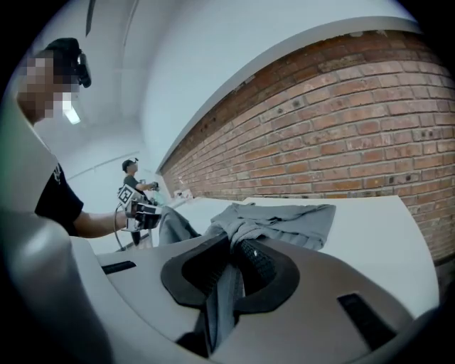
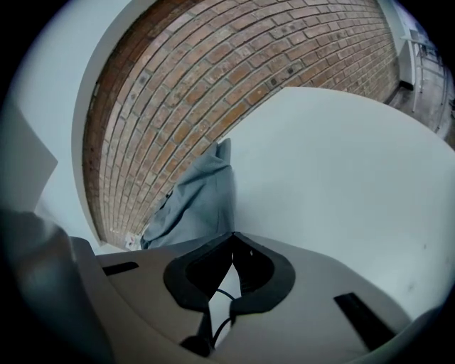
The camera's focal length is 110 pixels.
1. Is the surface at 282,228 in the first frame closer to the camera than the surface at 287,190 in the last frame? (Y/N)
N.
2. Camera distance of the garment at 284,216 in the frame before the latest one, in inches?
14.4
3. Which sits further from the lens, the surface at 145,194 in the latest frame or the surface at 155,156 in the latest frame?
surface at 145,194 in the latest frame
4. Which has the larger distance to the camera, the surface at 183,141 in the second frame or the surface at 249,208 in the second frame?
surface at 183,141 in the second frame
